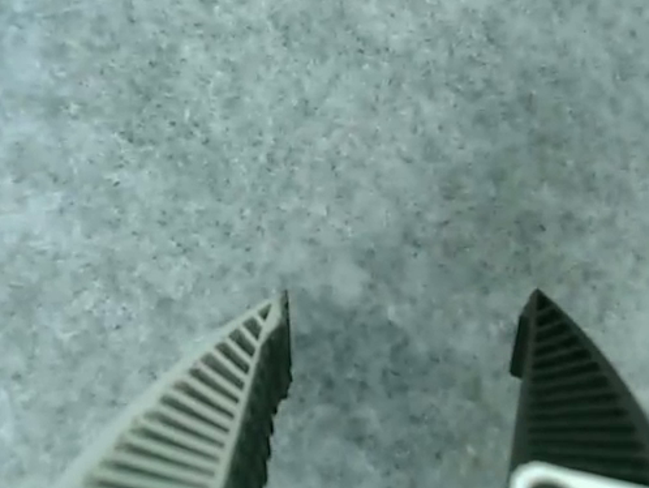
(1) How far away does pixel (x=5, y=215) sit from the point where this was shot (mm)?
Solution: 130 mm
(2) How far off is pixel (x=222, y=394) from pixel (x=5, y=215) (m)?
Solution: 0.067 m
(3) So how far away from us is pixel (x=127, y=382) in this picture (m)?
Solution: 0.134 m
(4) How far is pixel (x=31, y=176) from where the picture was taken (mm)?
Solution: 130 mm
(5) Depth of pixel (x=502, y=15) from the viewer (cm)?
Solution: 14.3 cm
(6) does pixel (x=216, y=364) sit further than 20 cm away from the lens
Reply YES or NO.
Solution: NO
